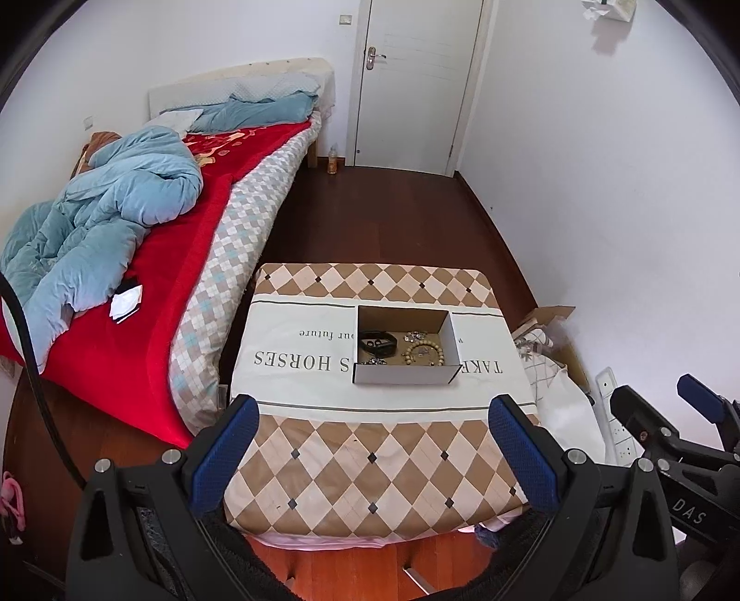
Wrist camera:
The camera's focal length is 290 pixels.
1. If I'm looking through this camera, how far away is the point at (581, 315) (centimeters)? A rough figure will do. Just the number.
89
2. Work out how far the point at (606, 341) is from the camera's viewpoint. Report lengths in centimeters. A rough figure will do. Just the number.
75
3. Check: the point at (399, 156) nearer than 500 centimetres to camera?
yes
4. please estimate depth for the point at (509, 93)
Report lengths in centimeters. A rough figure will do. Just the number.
119
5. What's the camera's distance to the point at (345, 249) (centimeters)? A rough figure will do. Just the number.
142
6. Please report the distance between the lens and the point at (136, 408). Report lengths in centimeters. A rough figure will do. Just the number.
45
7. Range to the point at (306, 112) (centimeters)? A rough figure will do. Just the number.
147
